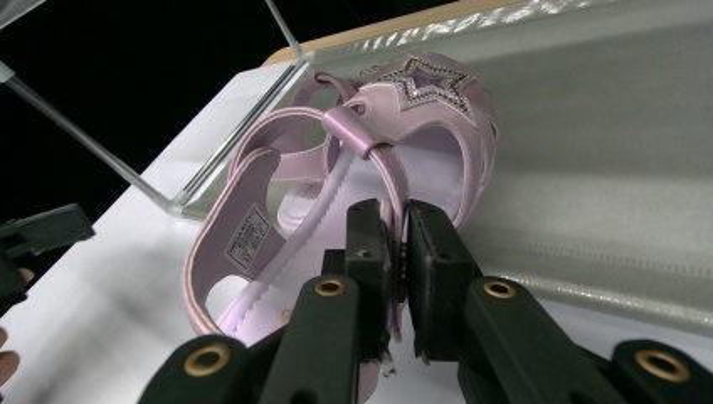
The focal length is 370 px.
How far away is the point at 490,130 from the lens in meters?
0.147

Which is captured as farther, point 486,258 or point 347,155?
point 486,258

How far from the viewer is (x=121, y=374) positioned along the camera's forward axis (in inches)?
10.22

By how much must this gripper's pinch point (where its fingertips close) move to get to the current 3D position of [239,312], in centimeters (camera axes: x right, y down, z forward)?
(-4.6, 2.9, 0.5)

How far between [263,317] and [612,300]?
133 millimetres

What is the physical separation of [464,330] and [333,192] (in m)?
0.095

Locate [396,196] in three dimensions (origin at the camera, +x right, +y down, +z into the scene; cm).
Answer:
(1.0, -0.1, 9.4)

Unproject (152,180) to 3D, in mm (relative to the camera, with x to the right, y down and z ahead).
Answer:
(-262, -27, 468)

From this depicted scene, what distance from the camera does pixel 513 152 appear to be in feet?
0.713

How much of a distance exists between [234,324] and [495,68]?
25.8cm

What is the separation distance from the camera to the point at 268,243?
151mm

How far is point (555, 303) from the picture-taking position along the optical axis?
0.156 meters

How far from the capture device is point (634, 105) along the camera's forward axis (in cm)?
19.9

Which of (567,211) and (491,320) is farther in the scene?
(567,211)

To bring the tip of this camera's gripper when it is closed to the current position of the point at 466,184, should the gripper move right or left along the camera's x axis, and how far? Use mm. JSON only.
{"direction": "right", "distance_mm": 29}

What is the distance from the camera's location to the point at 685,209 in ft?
0.505

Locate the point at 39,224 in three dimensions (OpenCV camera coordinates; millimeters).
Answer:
(-202, 15, 231)

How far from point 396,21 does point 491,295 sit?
427 mm

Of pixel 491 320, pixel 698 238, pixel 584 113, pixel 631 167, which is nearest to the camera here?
pixel 491 320

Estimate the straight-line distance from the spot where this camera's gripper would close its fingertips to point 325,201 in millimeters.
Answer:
48

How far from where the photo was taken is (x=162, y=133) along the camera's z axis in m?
0.937

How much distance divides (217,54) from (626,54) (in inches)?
40.14

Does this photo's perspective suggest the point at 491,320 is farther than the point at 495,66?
No

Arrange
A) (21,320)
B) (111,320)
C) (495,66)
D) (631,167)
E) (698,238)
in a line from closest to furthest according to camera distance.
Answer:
(698,238)
(631,167)
(495,66)
(111,320)
(21,320)

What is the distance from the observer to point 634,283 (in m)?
0.144

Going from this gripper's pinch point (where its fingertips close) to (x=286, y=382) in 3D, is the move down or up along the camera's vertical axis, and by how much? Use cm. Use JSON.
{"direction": "down", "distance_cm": 1.8}
